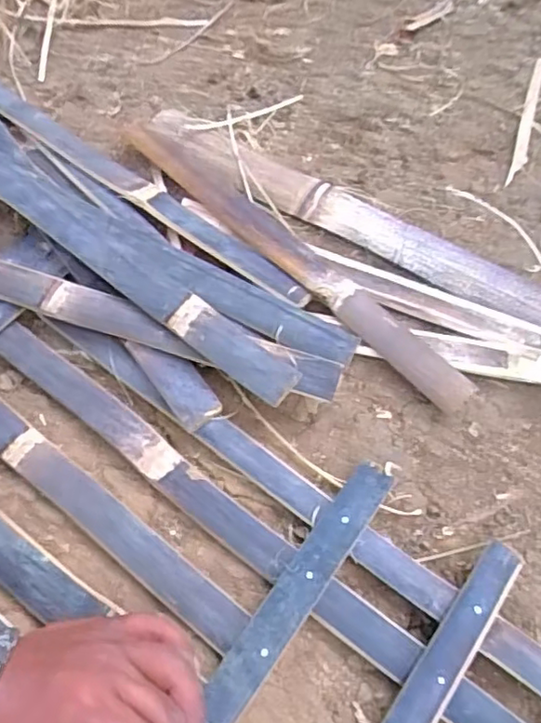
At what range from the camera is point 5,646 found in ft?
1.142

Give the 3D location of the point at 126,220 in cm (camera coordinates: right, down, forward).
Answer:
(-12.2, -11.9, 52.0)

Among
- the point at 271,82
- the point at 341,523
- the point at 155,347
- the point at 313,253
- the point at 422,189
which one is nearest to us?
the point at 341,523

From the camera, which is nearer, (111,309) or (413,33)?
(111,309)

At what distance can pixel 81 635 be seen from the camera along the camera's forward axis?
35.5 cm

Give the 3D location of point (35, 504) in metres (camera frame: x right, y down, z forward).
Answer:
(-0.166, 0.101, 0.434)

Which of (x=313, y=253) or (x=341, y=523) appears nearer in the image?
(x=341, y=523)

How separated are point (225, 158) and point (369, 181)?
0.139 m

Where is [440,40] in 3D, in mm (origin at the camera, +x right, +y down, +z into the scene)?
(192, -362, 684)

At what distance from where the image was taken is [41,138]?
1.870ft

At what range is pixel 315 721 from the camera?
37.7cm

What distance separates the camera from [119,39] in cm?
68.5

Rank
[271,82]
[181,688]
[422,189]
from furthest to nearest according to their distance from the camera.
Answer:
[271,82] → [422,189] → [181,688]

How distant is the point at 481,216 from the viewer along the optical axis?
56.3 centimetres

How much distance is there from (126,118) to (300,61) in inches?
7.88

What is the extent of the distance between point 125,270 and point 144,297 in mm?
29

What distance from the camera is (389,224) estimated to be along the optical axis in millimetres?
544

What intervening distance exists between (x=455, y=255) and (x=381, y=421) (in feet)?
0.559

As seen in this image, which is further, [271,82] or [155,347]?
[271,82]

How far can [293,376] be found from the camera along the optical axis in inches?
17.29

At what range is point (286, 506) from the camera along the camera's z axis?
432mm

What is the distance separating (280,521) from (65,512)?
0.150 meters

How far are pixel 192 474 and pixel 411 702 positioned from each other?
0.200m
